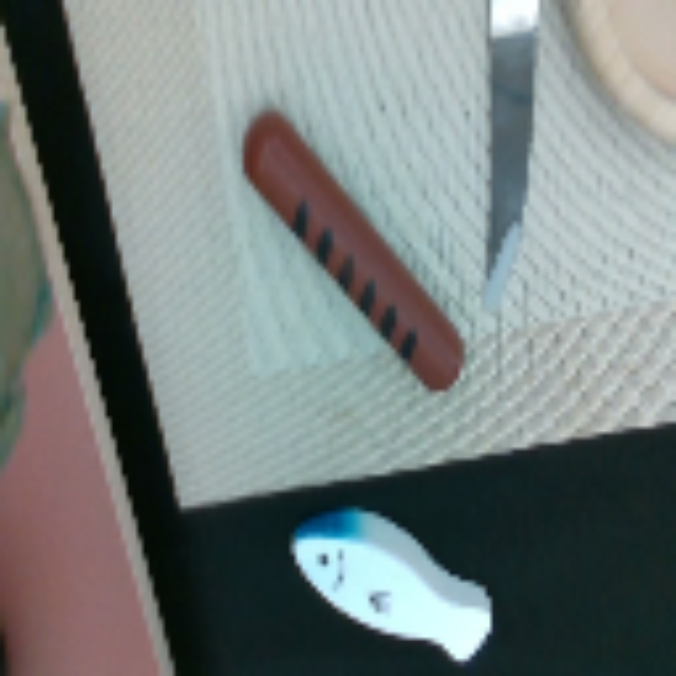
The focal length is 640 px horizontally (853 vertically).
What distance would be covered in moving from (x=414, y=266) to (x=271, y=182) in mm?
62

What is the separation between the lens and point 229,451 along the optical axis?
10.92 inches

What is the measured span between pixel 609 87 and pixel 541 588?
17.3 cm

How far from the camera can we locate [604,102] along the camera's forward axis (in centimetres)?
22.7

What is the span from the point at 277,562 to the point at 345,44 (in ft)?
0.569

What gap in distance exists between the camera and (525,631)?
0.313m

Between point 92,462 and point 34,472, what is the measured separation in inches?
0.87

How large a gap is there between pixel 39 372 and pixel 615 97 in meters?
0.215

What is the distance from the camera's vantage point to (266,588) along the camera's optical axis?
30.3 cm

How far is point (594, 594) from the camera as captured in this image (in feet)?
1.003

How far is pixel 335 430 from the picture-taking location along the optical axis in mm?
274

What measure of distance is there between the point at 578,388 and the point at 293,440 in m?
0.120

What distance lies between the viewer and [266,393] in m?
0.268

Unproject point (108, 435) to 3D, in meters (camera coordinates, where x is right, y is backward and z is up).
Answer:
(-0.090, -0.254, -0.027)

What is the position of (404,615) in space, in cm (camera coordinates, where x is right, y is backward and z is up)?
(3.1, -30.1, -9.5)

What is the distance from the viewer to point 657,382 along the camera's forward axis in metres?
0.268

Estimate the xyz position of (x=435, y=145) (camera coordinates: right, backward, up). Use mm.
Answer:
(36, -233, 54)

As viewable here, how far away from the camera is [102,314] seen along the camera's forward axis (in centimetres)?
25.5
